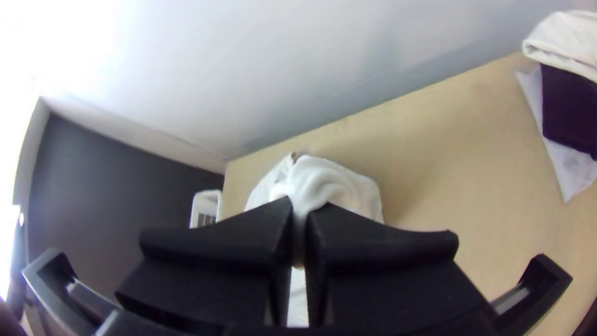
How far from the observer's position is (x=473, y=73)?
271mm

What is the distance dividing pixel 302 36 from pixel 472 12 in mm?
376

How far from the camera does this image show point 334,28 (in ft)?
1.255

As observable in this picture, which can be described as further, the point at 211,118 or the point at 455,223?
the point at 211,118

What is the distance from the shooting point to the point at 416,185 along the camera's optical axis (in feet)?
1.087

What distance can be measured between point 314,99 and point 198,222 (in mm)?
935

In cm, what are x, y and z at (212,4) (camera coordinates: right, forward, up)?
(-17.3, 32.9, 31.4)

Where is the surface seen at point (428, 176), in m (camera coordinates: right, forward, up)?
(0.209, 0.318, -0.020)

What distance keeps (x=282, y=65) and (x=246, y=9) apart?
0.603ft

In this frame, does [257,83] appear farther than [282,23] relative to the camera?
Yes

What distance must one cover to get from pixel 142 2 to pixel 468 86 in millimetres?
667

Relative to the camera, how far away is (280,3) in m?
0.331

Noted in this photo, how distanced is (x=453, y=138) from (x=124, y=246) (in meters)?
1.940

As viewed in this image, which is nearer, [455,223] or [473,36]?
[455,223]

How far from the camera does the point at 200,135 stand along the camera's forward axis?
1.011 m

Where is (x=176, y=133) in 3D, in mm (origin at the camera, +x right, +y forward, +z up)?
(-629, 1016, 163)

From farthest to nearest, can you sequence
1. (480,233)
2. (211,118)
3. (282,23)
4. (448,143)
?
1. (211,118)
2. (282,23)
3. (448,143)
4. (480,233)

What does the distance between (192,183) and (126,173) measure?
22.16 inches

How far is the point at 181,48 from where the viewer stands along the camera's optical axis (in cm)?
45.0

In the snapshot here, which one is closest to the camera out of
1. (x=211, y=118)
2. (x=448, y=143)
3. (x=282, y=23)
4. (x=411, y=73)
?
(x=448, y=143)

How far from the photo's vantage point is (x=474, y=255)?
8.97 inches

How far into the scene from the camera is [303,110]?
0.705 metres

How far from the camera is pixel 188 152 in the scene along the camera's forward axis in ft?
4.370
